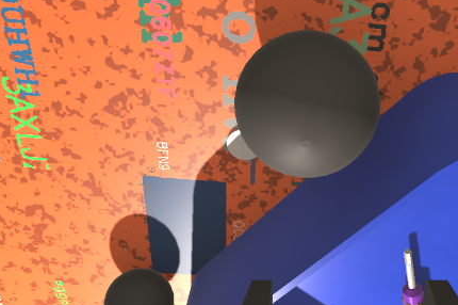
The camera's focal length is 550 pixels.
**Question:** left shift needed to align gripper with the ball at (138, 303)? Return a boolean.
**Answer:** true

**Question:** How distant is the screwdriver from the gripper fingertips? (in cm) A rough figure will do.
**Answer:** ~25 cm

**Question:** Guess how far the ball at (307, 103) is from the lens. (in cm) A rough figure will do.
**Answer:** ~22 cm

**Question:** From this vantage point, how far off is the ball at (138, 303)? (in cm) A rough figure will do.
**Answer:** ~33 cm

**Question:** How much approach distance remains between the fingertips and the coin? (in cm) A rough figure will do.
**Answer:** ~18 cm

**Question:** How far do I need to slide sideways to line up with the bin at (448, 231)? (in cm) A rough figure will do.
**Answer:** right 8 cm

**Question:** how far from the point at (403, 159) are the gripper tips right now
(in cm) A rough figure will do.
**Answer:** ~14 cm

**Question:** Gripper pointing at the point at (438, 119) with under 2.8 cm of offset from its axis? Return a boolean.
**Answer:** false

